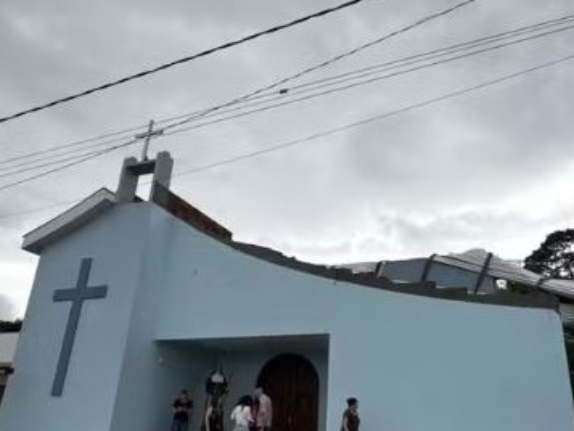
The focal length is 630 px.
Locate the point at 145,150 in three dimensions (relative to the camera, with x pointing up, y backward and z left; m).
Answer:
(1.68, -16.33, 3.50)

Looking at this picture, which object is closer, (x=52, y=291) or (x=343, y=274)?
(x=343, y=274)

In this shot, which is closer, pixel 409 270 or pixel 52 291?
pixel 52 291

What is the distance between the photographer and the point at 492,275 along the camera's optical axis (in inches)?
721

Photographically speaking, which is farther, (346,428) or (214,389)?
(214,389)

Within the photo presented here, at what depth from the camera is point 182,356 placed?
16.3 metres

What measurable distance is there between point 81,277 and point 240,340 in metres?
4.29

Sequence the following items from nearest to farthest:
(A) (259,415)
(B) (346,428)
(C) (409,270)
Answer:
(B) (346,428) < (A) (259,415) < (C) (409,270)

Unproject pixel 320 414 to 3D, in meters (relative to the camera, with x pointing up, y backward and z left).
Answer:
(-4.62, -15.17, -0.85)

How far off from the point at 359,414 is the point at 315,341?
2.34m

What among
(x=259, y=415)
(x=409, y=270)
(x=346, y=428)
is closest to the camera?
(x=346, y=428)

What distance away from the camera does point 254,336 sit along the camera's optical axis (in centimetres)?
1422

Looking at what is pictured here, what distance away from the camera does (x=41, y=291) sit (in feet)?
54.7

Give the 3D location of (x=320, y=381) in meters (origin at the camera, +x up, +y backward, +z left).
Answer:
(-3.94, -15.37, -0.86)

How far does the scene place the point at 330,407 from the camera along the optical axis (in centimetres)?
1286

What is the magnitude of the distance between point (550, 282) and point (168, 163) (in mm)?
14763

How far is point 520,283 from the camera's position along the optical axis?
64.6ft

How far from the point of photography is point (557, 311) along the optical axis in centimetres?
1195

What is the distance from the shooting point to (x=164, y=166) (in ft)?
53.2

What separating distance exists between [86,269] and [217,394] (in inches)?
172

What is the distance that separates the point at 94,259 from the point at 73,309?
1.22m

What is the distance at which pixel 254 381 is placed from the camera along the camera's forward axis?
638 inches

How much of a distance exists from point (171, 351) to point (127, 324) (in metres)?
1.61
